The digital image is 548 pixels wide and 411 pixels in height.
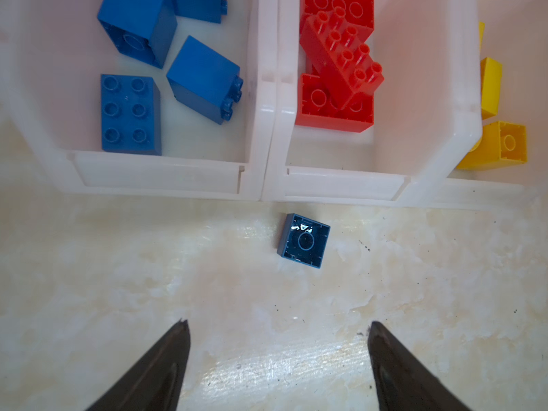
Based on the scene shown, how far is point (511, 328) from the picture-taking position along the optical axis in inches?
9.13

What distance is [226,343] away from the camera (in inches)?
7.03

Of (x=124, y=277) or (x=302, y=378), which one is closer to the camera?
(x=124, y=277)

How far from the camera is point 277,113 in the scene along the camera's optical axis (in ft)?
0.395

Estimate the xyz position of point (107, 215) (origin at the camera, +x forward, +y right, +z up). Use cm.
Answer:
(16.7, -11.9, -0.7)

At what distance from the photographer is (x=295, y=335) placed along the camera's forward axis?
7.44 inches

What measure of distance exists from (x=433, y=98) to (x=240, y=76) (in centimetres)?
14.5

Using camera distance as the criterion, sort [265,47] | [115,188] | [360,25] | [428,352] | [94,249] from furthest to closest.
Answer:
[428,352]
[360,25]
[94,249]
[115,188]
[265,47]

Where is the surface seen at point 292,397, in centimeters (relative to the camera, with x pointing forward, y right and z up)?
(18.6, 1.5, -14.4)

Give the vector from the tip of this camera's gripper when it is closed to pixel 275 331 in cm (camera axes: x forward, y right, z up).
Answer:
(9.0, -0.1, -4.5)

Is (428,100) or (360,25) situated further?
(360,25)

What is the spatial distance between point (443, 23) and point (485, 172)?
0.141 m

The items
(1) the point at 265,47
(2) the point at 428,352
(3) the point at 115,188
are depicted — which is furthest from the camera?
(2) the point at 428,352

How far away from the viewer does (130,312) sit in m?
0.167

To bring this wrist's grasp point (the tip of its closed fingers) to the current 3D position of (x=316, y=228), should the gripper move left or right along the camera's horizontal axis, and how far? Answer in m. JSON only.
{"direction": "right", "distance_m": 0.031}

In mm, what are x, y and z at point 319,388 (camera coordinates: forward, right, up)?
(191, 37, -142)

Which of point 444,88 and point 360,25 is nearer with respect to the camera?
point 444,88

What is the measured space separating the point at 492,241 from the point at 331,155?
194 mm

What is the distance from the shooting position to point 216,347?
17.7 cm

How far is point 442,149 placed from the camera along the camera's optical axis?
0.499 ft

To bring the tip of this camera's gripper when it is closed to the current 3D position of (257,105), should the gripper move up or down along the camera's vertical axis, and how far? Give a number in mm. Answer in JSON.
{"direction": "up", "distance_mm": 97}

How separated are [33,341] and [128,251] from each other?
76 mm

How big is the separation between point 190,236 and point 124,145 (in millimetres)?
72

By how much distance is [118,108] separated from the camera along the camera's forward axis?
0.150m

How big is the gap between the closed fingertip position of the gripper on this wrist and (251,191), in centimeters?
8.4

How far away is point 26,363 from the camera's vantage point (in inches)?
6.08

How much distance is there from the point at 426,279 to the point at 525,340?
0.136 metres
